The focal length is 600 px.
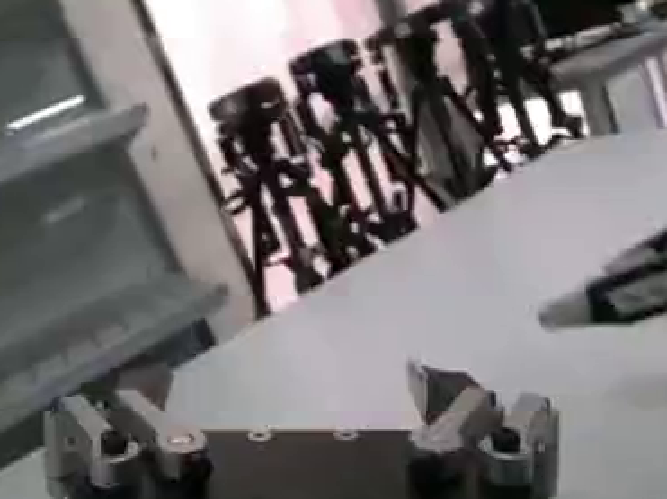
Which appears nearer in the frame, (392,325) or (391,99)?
(392,325)

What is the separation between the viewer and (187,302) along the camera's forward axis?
1.065 metres

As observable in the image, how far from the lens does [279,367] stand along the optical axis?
0.527 meters

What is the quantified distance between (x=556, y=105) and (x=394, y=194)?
0.474 m

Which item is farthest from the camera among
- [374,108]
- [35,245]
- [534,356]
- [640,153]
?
[374,108]

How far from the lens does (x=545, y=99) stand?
5.377 ft

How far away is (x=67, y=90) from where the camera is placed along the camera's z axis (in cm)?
129.0

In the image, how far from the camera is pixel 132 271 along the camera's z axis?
4.427ft

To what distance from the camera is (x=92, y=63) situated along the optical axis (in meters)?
1.323

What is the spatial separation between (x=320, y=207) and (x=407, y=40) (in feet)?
1.943

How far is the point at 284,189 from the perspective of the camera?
127.0 centimetres

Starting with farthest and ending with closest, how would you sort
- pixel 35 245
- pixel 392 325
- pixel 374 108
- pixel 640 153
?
pixel 374 108 > pixel 35 245 > pixel 640 153 > pixel 392 325

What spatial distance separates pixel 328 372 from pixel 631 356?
8.36 inches

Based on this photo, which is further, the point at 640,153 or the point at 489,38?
the point at 489,38

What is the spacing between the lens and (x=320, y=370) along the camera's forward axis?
1.612 feet

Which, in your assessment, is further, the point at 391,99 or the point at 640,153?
the point at 391,99

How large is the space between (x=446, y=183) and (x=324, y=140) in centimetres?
49.7

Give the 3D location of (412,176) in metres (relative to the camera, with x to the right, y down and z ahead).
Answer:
(0.198, -0.189, 1.564)

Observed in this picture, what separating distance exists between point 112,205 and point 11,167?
42.0 cm

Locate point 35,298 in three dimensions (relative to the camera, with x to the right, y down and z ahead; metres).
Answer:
(-0.657, 0.110, 1.237)

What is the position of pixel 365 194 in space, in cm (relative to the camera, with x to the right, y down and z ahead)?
(7.3, -13.4, 146.0)

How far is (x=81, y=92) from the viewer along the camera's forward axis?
130.5 cm

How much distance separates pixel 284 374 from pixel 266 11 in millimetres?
1494
